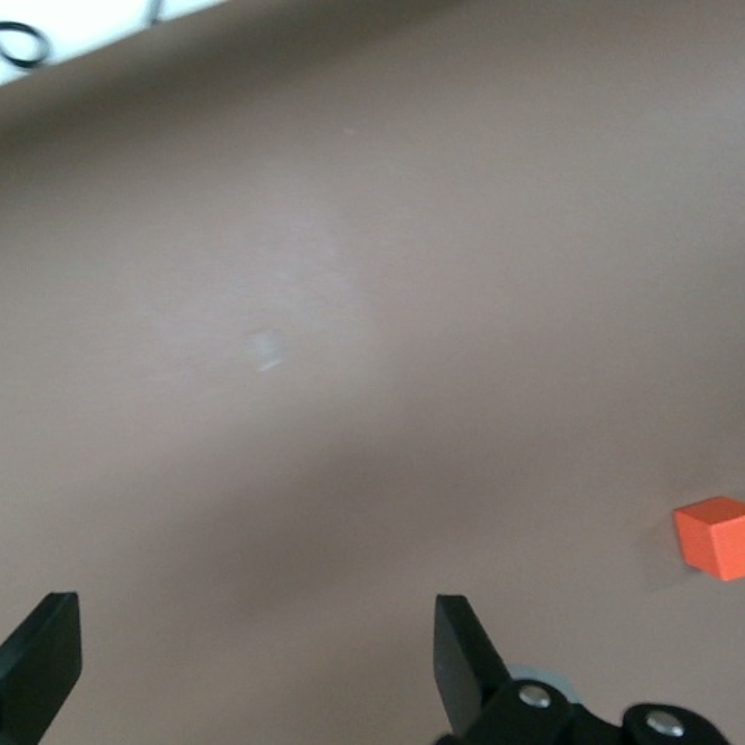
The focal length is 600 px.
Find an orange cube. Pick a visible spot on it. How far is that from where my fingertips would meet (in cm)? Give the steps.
Where the fingertips would meet: at (260, 606), depth ≈ 16.4 cm
Orange cube: at (725, 534), depth ≈ 49.0 cm
Forward = object depth − fingertip depth = 49.0 − 16.4 = 32.6 cm
Right of the fingertips ≈ 36.1 cm
Down from the fingertips ≈ 6.5 cm
Distance = √(forward² + right² + down²) = √(32.6² + 36.1² + 6.5²) = 49.1 cm
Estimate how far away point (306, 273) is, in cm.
50.7
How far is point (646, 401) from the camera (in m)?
0.527
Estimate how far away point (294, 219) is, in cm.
50.4
